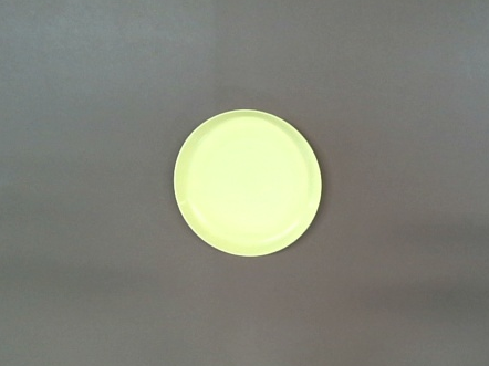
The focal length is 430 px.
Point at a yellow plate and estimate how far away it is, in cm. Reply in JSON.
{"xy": [246, 174], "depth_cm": 54.7}
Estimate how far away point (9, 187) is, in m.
0.56
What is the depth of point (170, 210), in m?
0.56
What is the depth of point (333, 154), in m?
0.54
